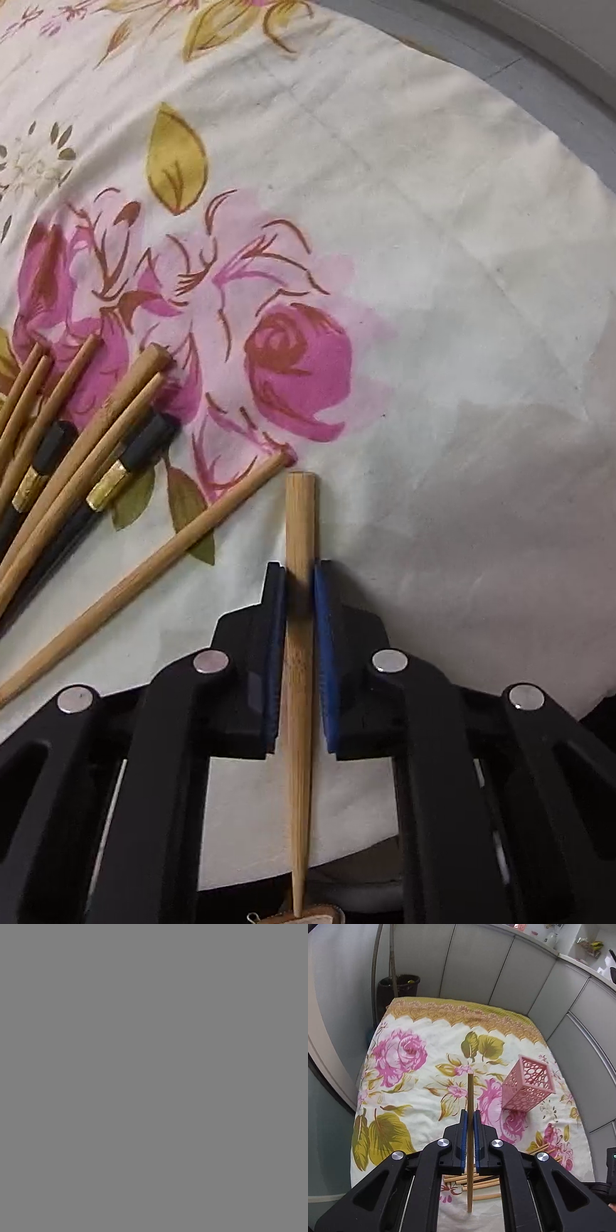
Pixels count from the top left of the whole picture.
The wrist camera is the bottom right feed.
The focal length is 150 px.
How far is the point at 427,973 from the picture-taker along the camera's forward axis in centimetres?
81.3

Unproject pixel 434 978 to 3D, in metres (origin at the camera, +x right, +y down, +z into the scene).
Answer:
(-0.205, -0.711, 0.852)

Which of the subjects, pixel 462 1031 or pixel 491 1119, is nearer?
pixel 491 1119

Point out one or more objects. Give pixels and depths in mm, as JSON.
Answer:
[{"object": "floral tablecloth", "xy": [414, 1090], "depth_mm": 292}]

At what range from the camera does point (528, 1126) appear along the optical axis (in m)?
0.295

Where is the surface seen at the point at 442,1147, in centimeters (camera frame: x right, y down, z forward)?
(-1.1, 3.9, 7.5)

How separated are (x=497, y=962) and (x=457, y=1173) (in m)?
1.151

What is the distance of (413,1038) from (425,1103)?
18.6 cm

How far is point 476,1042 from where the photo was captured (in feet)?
1.355

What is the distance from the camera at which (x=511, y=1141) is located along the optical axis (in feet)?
0.882

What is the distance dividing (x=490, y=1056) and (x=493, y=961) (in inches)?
33.88

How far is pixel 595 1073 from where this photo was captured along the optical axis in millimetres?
556

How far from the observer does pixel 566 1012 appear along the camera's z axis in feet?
2.404

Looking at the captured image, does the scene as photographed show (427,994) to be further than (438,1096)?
Yes

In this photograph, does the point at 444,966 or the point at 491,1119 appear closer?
the point at 491,1119

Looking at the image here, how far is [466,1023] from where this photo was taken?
0.451 m

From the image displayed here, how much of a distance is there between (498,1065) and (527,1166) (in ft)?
1.105

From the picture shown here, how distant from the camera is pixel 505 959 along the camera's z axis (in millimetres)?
753
